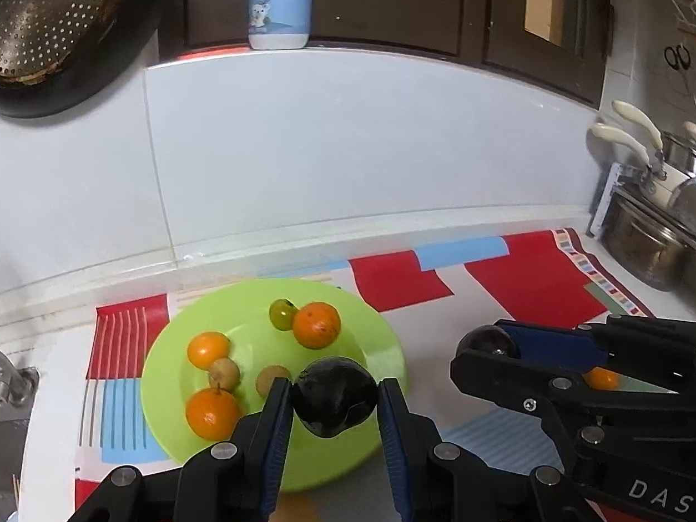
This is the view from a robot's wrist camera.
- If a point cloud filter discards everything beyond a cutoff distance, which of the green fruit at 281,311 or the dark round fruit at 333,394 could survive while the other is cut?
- The dark round fruit.
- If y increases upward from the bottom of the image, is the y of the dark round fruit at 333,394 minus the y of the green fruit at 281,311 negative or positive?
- Negative.
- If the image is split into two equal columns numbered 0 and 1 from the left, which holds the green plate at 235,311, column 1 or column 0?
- Column 0.
